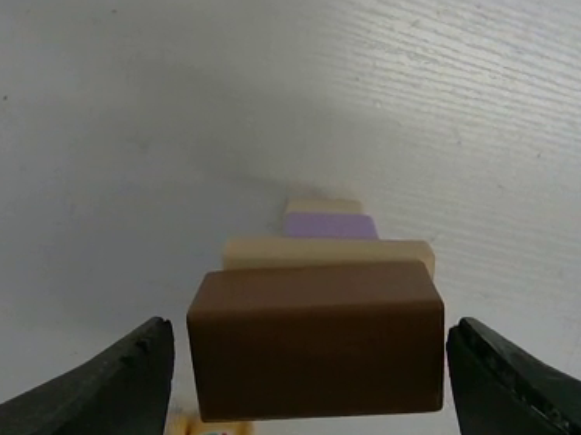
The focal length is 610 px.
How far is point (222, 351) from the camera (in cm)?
14.1
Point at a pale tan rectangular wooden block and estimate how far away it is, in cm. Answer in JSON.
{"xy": [243, 252], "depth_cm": 16.6}
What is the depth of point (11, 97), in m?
0.226
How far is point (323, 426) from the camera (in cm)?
26.8
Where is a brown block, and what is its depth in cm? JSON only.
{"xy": [302, 342], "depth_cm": 14.1}
